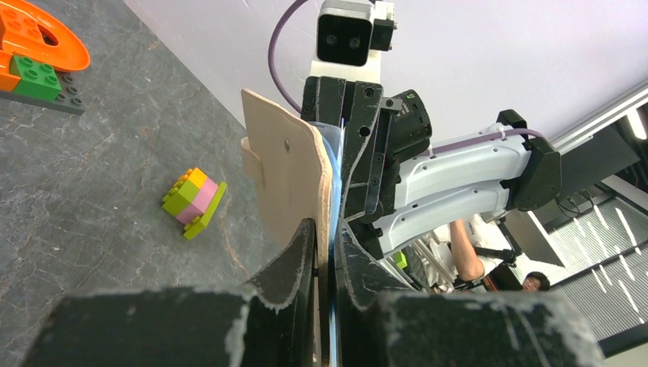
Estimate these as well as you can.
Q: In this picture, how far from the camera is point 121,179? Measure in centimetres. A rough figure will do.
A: ~36 cm
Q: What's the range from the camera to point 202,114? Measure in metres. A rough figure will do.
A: ~0.58 m
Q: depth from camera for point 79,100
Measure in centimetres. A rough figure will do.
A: ~36 cm
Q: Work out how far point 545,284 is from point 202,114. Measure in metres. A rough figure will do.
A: ~3.72 m
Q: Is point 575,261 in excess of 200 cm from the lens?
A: yes
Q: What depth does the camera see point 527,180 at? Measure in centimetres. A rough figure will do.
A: ~43 cm
